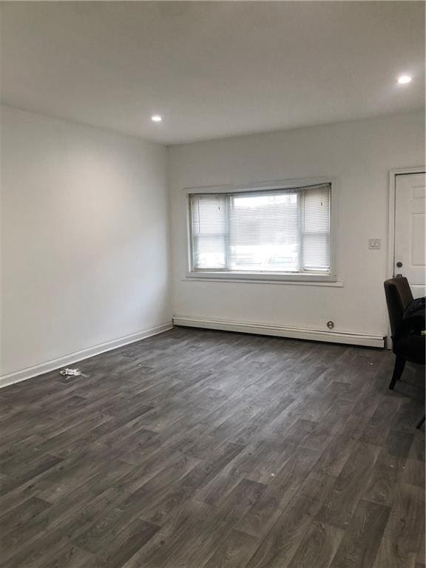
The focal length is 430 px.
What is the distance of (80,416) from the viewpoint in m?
3.29

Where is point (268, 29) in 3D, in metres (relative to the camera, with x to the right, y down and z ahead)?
(0.33, -1.50, 2.54)

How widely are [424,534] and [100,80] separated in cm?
354

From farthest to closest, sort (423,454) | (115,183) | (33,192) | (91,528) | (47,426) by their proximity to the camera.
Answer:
(115,183) > (33,192) > (47,426) > (423,454) > (91,528)

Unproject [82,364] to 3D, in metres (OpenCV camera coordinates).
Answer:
(-1.39, 0.86, 4.59)

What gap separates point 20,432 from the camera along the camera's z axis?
304cm

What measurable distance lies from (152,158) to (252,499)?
463cm

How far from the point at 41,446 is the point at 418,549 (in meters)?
2.24

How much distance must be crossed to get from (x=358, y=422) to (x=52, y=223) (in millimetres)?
3386

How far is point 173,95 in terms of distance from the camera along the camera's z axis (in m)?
3.73

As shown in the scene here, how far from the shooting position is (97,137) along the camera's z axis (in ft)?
16.0

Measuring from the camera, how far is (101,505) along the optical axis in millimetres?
2188

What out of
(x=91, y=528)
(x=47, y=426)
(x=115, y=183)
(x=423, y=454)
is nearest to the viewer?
(x=91, y=528)

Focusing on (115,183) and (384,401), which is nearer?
(384,401)

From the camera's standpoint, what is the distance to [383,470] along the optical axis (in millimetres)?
2465

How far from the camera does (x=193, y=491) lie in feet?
7.54

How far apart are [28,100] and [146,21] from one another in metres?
1.84

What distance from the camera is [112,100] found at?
3.84 m

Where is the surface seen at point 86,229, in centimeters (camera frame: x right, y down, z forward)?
(-141, -60, 479)

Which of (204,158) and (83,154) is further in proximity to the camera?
(204,158)

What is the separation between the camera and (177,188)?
6.09m

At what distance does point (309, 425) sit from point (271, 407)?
41cm

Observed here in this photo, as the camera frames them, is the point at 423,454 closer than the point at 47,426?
Yes
